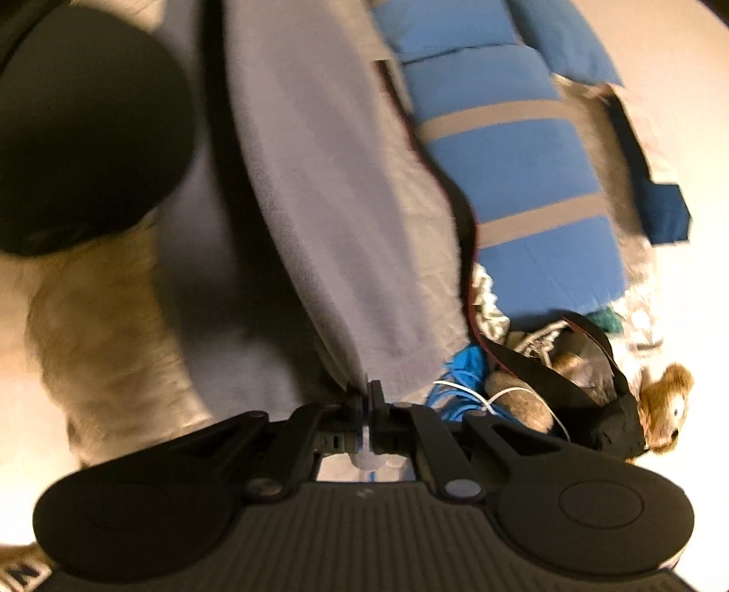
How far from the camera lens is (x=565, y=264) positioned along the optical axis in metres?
0.537

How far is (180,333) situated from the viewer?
16.3cm

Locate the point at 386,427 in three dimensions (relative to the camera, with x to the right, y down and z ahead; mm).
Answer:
(7, 34, 94)

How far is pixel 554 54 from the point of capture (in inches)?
21.14

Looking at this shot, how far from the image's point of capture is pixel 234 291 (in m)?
0.174

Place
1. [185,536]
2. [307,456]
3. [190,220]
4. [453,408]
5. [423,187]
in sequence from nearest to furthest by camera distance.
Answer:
[185,536] → [307,456] → [190,220] → [453,408] → [423,187]

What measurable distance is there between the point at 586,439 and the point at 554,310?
24.8 centimetres

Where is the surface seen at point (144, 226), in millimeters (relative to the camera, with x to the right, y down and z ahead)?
(-118, -45, 153)

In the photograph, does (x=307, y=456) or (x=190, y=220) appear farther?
(x=190, y=220)

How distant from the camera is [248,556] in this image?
38 mm

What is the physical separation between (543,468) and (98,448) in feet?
0.644

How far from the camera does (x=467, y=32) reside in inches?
20.82

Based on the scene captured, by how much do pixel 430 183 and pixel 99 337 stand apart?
50.0 centimetres

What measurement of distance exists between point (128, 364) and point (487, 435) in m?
0.170

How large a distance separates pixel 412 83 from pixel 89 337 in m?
0.687

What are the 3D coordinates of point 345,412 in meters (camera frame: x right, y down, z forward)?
(-0.005, 0.033, 0.104)

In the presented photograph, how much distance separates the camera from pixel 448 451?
2.66 inches

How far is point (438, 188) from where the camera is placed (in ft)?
1.725

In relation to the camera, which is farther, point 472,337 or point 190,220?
point 472,337

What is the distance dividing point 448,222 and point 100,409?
0.518 metres

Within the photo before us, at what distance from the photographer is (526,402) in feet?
1.456

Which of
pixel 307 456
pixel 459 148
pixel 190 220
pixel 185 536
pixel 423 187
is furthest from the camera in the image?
pixel 459 148

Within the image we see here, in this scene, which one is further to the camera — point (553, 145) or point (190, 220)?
point (553, 145)
